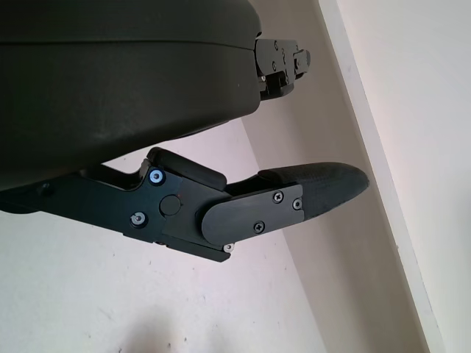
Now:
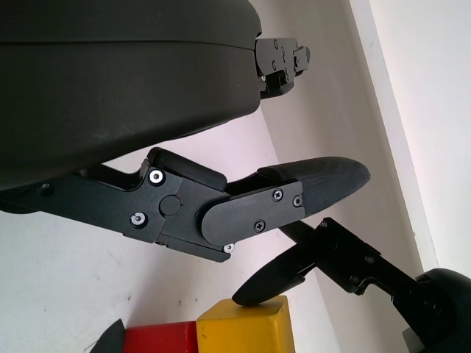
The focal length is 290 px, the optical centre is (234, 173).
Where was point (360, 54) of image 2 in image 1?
[339, 78]
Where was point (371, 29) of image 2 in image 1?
[348, 55]
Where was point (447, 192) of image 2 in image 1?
[426, 206]
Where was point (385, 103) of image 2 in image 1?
[365, 124]
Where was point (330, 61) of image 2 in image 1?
[311, 84]
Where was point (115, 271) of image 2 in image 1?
[105, 326]
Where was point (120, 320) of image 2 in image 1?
out of view
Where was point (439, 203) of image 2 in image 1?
[420, 217]
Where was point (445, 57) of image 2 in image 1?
[419, 80]
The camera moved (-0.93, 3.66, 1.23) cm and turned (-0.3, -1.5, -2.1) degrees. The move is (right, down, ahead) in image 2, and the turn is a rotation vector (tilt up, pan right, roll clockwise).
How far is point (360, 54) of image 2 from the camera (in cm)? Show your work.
In image 1: (339, 78)
Lens distortion: small
With the camera's turn undone = (339, 78) rotated by (0.3, 1.5, 2.1) degrees = (351, 79)
Shift in y = 79 - 54 = 25 px
Pixels from centre = 79 - 173 = -94 px
Depth = (focal length * move down - pixels from centre * move ahead) / shift = (290 * 3.66 - (-94) * 1.23) / 25 = (1061.4 - (-115.62)) / 25 = 1177.02 / 25 = 47.1 cm
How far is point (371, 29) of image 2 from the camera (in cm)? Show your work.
In image 1: (348, 55)
Lens distortion: small
With the camera's turn undone = (348, 55) rotated by (0.3, 1.5, 2.1) degrees = (361, 56)
Shift in y = 56 - 29 = 27 px
Pixels from centre = 56 - 173 = -117 px
Depth = (focal length * move down - pixels from centre * move ahead) / shift = (290 * 3.66 - (-117) * 1.23) / 27 = (1061.4 - (-143.91)) / 27 = 1205.31 / 27 = 44.6 cm
